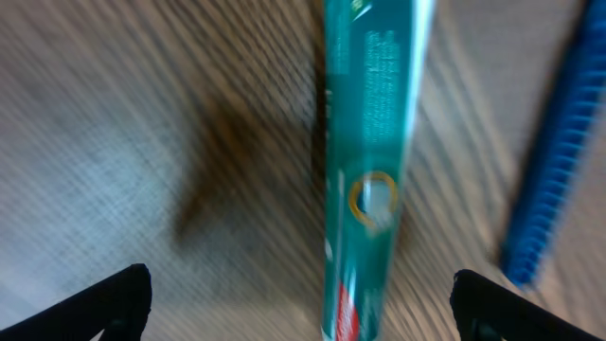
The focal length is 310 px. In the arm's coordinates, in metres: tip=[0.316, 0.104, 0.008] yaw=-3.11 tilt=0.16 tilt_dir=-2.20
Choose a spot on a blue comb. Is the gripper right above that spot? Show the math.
Blue comb: at (573, 105)
Spot straight below the gripper: (297, 249)
Offset right in the picture ≈ 0.089 m
Offset up in the picture ≈ 0.052 m
Picture right, in the arm's axes = (cos(yaw), sin(yaw)) = (cos(-3.11), sin(-3.11)) = (-1.000, -0.032)
Picture up, in the arm's axes = (-sin(yaw), cos(yaw)) = (0.032, -1.000)
Move = offset right × picture right + offset up × picture up = 0.089 × (-1.000, -0.032) + 0.052 × (0.032, -1.000) = (-0.087, -0.055) m
Goal = tip + move = (0.316, 0.104) + (-0.087, -0.055) = (0.229, 0.049) m
Distance to move = √((-0.087)² + (-0.055)²) = 0.103 m
Lined up (within 0.02 m)? 0.103 ≥ 0.02, so no
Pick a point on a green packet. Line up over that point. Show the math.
Green packet: at (377, 28)
Spot straight below the gripper: (297, 249)
Offset right in the picture ≈ 0.019 m
Offset up in the picture ≈ 0.072 m
Picture right, in the arm's axes = (cos(yaw), sin(yaw)) = (cos(-3.11), sin(-3.11)) = (-1.000, -0.032)
Picture up, in the arm's axes = (-sin(yaw), cos(yaw)) = (0.032, -1.000)
Move = offset right × picture right + offset up × picture up = 0.019 × (-1.000, -0.032) + 0.072 × (0.032, -1.000) = (-0.017, -0.073) m
Goal = tip + move = (0.316, 0.104) + (-0.017, -0.073) = (0.299, 0.031) m
Distance to move = √((-0.017)² + (-0.073)²) = 0.075 m
Lined up before the move (within 0.02 m)? 0.075 ≥ 0.02, so no
